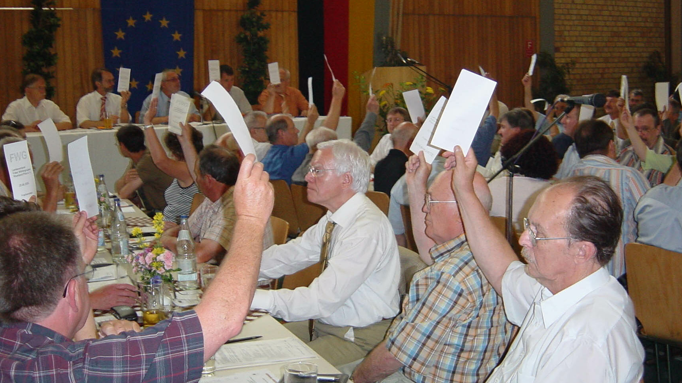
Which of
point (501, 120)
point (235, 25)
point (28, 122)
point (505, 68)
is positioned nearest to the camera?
point (501, 120)

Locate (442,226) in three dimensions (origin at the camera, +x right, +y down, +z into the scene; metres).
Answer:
(0.36, 0.13, 2.44)

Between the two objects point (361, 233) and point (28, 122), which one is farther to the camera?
point (28, 122)

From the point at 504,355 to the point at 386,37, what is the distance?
9.56 metres

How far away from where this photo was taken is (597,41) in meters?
13.2

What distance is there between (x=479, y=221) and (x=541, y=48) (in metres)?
11.5

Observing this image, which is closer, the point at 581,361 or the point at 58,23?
the point at 581,361

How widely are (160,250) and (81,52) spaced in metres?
7.64

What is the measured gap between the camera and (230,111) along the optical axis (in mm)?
1536

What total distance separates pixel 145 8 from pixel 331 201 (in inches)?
298

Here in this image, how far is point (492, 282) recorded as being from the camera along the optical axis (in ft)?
7.08

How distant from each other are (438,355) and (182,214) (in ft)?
9.49

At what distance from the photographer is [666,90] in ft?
22.4

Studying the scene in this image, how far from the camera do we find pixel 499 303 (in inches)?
87.1

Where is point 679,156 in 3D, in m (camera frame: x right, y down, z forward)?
(1.64, -0.17, 3.27)

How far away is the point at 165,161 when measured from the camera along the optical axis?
4885 millimetres

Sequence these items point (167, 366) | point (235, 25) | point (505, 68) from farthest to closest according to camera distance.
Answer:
point (505, 68), point (235, 25), point (167, 366)

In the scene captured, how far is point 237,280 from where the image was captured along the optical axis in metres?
1.42

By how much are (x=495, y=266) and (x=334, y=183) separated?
0.97 meters

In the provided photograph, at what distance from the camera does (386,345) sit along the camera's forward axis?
7.54 ft

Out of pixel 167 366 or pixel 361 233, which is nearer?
pixel 167 366

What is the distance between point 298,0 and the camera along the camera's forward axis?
1071cm

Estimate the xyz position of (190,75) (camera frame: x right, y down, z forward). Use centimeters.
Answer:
(-217, -167, 996)
